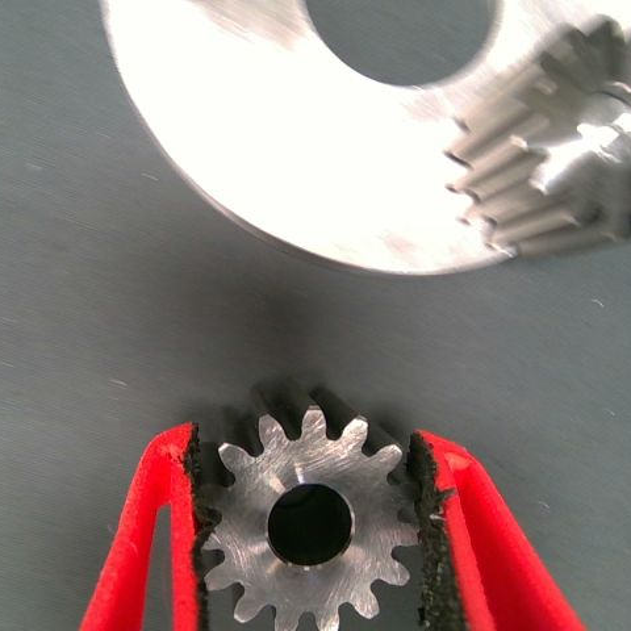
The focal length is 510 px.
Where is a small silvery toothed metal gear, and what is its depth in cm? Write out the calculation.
Position in the image: (310, 529)
Endpoints: (209, 500), (409, 524)
Size in the image = sqrt((409 - 209)**2 + (524 - 500)**2) = 201 px
Real size ~ 3.5 cm
Depth = focal length * real size / size in the image = 510 * 3.5 / 201 = 8.9 cm
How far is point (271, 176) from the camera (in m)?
0.112
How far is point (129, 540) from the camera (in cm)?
7.1
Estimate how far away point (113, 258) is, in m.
0.112
